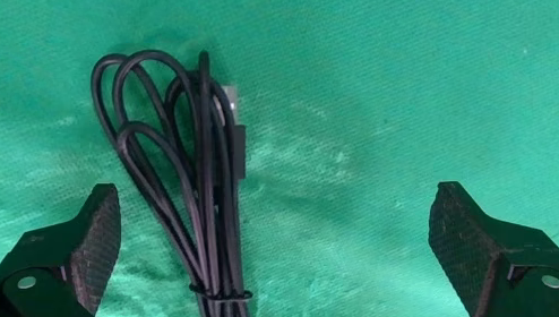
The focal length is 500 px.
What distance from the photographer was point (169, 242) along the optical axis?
16.2 centimetres

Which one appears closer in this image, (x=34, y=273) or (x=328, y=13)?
(x=34, y=273)

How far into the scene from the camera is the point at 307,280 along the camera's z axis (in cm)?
17.9

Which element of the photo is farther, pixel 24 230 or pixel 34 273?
pixel 24 230

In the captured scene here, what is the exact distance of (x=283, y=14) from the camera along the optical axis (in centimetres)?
15.0

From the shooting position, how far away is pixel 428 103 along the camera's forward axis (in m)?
0.17

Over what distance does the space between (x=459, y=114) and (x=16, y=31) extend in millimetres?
143

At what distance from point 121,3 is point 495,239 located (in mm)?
116

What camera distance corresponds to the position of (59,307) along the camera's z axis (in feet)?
0.29

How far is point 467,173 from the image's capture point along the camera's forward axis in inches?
7.18

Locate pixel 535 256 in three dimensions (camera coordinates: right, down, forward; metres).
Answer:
(0.057, 0.022, 0.113)

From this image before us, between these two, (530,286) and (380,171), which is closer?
(530,286)

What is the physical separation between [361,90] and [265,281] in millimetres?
74

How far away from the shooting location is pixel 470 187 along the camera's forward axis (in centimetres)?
18.4

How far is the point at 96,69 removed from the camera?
0.454 ft

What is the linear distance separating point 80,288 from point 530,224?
166 mm

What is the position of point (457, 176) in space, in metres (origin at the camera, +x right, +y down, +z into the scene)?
(0.064, 0.006, 0.181)

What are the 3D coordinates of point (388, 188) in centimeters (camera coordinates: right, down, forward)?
(3.8, 1.1, 17.6)

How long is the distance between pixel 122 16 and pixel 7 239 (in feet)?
0.26

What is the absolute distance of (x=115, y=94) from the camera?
0.14 meters

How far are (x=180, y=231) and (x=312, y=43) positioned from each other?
7.3 centimetres
